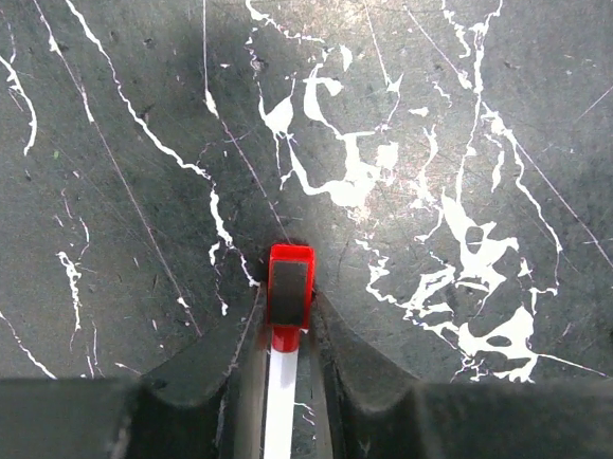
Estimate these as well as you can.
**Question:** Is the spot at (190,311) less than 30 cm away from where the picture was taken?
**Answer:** Yes.

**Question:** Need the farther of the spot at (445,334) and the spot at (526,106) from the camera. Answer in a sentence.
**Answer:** The spot at (445,334) is further.

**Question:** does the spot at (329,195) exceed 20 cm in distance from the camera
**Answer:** No.

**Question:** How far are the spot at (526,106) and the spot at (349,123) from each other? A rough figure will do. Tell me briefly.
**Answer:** About 5 cm apart.

